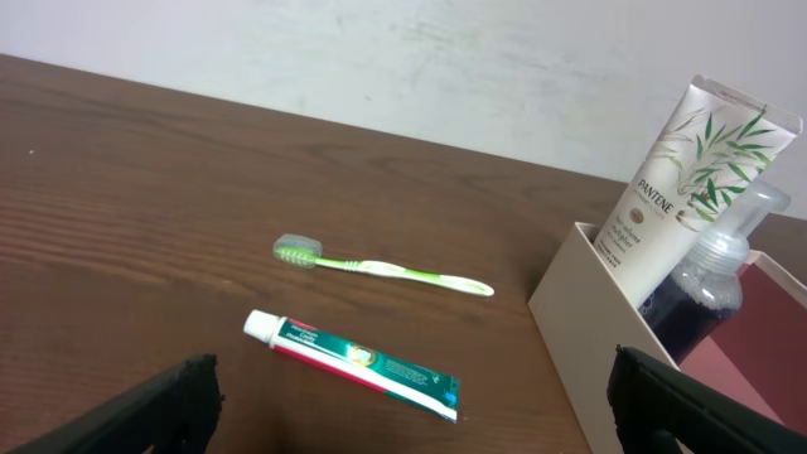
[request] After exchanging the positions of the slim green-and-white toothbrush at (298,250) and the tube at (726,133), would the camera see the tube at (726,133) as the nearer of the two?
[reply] no
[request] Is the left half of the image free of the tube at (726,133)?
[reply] yes
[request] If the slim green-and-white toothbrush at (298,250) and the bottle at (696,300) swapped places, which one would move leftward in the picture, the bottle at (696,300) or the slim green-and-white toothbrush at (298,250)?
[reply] the bottle
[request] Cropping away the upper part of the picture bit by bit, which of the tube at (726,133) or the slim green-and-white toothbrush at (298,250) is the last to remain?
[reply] the slim green-and-white toothbrush
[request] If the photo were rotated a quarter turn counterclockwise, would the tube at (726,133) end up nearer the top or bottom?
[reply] top
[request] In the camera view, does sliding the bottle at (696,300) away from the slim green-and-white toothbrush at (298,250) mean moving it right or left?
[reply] right
